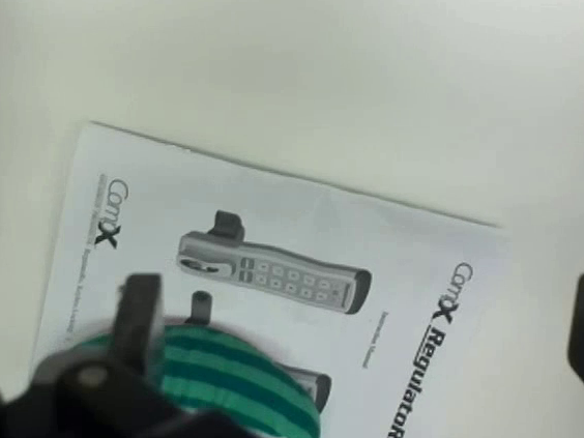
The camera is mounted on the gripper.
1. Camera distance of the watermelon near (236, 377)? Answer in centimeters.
The depth is 35.9 centimeters.
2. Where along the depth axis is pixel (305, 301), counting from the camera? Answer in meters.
Approximately 0.389 meters.
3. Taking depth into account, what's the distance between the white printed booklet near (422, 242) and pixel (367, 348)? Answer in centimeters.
Just about 6.5 centimeters.
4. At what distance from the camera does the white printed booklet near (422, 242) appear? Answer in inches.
Somewhere near 14.9 inches.
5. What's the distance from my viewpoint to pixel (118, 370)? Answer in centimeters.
That's 11.6 centimeters.
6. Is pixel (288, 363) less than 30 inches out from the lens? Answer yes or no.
Yes.
